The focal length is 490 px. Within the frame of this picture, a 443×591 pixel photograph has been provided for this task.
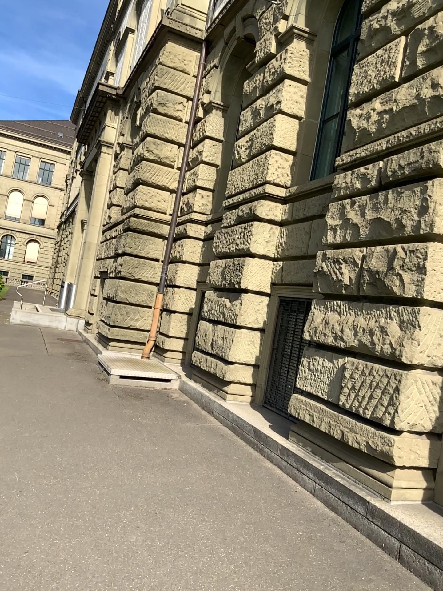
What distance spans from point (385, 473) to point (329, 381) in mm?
979

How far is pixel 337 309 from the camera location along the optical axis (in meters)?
4.70

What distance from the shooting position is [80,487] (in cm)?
375

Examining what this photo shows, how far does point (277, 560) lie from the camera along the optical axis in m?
3.12

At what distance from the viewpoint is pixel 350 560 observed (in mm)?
3248

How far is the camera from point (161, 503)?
12.1 feet

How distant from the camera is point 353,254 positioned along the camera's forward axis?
4.61 metres

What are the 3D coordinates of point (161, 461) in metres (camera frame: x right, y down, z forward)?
(-0.55, 1.59, 4.54)

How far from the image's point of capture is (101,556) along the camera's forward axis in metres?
2.85

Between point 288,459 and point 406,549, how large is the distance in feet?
5.36

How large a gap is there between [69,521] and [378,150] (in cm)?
404

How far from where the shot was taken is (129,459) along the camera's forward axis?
449cm

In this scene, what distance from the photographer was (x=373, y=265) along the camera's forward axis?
4305 mm

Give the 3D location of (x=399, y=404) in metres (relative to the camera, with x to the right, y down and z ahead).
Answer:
(1.39, 0.90, 3.83)

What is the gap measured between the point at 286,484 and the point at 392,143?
10.7 feet

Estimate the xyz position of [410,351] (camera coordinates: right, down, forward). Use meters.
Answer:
(1.47, 0.48, 3.81)
